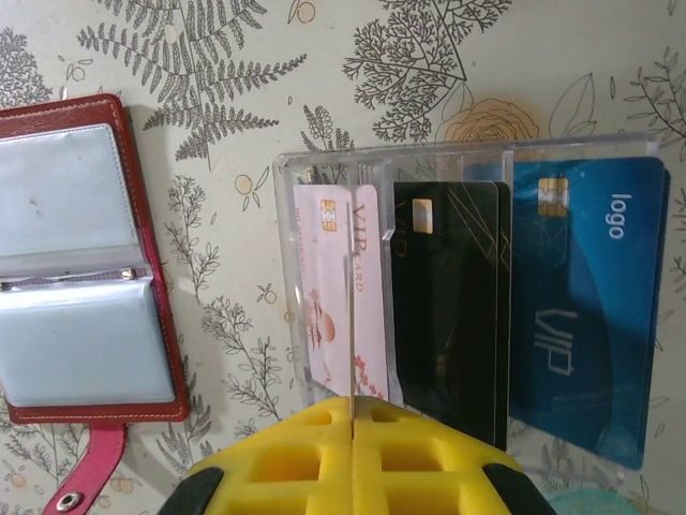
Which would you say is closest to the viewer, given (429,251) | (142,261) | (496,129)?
(429,251)

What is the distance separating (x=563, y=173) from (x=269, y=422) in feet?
0.569

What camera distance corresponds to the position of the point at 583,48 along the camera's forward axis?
15.3cm

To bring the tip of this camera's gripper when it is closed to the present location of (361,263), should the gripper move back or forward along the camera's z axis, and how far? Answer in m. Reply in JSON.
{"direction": "forward", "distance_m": 0.050}

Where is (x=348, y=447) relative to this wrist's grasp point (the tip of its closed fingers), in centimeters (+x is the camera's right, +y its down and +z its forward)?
(-0.1, -0.5, -2.6)

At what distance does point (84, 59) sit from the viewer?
18.1 cm

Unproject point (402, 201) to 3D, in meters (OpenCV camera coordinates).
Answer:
(0.019, -0.019, 0.142)

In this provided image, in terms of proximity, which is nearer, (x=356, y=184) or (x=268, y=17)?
(x=356, y=184)

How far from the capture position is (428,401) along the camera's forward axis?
0.151 metres

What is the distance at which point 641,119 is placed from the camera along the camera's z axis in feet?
0.512

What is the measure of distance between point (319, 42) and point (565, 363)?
0.146 m

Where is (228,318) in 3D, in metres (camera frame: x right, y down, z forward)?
(-0.056, 0.029, 0.200)

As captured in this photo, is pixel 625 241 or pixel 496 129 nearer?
pixel 625 241

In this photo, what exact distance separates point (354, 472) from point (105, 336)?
182 mm

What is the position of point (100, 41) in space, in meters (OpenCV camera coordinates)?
(-0.106, -0.093, 0.178)

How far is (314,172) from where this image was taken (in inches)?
6.91

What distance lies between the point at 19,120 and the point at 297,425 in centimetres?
19.7

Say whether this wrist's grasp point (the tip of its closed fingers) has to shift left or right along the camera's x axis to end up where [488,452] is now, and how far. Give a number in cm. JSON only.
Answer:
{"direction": "right", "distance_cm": 2.1}

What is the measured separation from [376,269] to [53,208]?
0.156m

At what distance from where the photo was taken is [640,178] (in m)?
0.102

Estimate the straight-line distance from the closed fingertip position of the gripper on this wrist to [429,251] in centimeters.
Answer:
6.3

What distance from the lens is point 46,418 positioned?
22.3 cm

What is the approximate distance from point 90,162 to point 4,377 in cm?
12.7

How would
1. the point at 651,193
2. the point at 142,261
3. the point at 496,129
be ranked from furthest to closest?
the point at 142,261 → the point at 496,129 → the point at 651,193

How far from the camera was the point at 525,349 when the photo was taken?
135 millimetres

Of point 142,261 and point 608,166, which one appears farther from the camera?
point 142,261

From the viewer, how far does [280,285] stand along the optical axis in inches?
7.56
